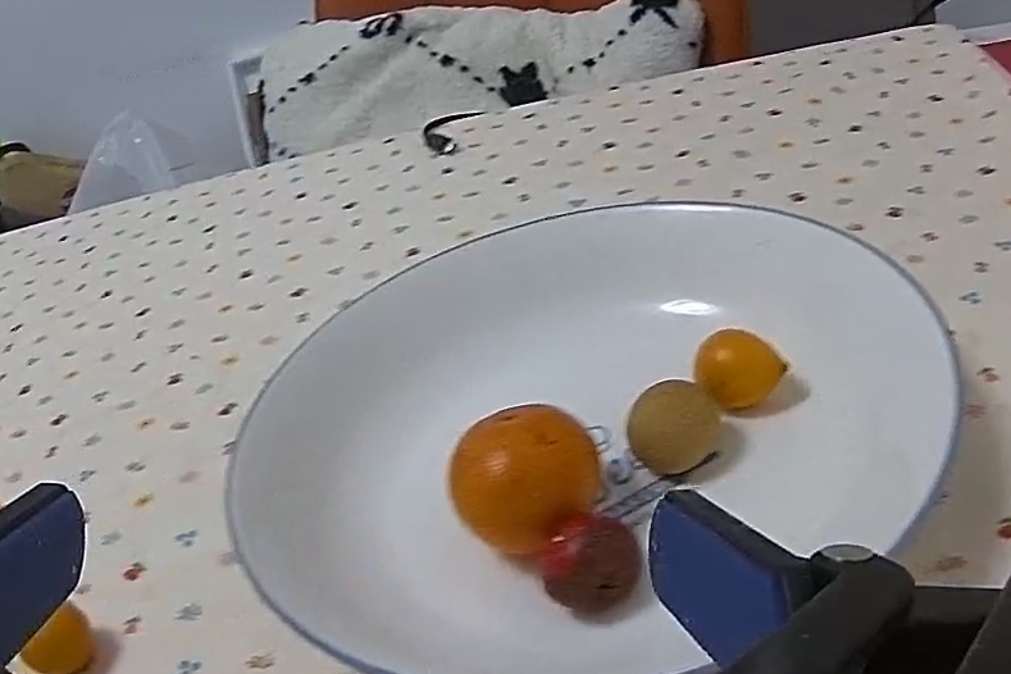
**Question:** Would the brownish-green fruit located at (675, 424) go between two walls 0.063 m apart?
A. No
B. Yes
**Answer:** B.

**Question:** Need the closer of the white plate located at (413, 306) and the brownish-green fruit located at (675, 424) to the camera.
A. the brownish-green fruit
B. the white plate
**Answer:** A.

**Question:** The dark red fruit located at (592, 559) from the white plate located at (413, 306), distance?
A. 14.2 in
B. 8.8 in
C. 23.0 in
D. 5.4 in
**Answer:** D.

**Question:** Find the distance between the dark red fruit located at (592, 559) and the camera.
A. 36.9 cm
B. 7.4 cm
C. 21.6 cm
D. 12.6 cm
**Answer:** C.

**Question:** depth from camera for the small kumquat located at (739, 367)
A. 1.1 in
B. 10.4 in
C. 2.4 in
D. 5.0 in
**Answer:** B.

